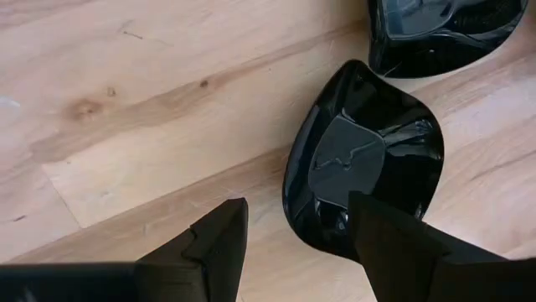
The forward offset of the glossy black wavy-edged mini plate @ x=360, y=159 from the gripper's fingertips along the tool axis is 1.4 inches.
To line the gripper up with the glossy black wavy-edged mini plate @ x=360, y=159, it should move 1.5 inches right and 0.1 inches up.
